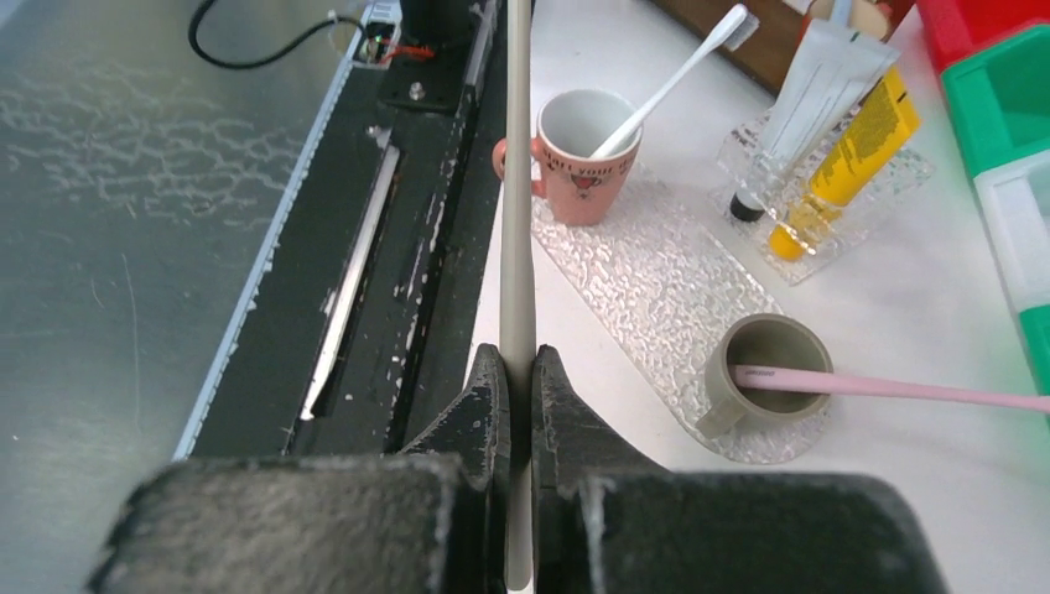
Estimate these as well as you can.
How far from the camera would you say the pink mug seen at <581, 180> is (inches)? 13.8 in.
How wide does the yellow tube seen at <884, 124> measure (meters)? 0.028 m.
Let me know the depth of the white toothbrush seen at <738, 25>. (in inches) 11.8 in.
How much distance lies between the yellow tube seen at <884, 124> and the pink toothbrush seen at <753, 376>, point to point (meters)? 0.160 m.
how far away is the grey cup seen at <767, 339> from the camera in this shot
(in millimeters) 334 mm.
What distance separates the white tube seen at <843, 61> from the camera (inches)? 11.8 in.
